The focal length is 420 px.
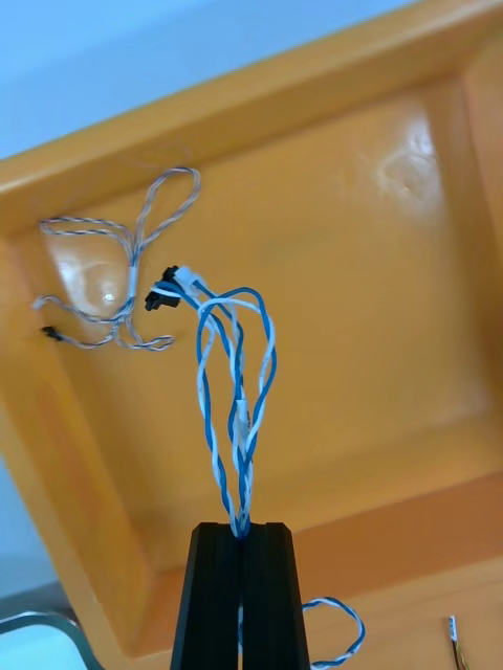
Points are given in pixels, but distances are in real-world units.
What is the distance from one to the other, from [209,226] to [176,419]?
13.3 cm

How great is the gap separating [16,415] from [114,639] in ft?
0.49

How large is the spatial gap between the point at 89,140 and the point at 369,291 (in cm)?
18.6

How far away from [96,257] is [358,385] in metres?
0.20

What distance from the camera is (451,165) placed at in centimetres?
25.8

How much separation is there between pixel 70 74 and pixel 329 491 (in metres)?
0.33

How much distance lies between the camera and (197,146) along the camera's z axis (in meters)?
0.23

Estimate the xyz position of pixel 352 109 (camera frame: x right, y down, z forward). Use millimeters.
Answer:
(67, -138, 252)

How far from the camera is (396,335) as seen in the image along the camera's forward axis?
27.8 cm

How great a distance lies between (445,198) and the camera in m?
0.26

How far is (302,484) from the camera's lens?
11.75 inches

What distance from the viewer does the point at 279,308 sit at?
0.903 feet

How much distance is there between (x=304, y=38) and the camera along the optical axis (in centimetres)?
24.7

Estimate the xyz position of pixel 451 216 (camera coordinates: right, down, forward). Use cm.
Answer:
(13.4, -7.6, 26.3)

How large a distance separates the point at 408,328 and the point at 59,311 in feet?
0.77

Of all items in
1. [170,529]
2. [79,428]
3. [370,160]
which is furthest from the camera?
[170,529]

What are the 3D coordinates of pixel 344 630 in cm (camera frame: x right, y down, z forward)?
(6.2, 18.0, 24.8)

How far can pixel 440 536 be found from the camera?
26.3cm

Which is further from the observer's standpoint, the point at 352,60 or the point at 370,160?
the point at 370,160

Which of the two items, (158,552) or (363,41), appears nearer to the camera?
(363,41)

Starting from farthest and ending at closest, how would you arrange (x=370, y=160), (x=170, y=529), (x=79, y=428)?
(x=170, y=529), (x=79, y=428), (x=370, y=160)

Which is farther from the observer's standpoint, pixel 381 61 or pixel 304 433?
pixel 304 433

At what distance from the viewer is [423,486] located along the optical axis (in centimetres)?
29.8
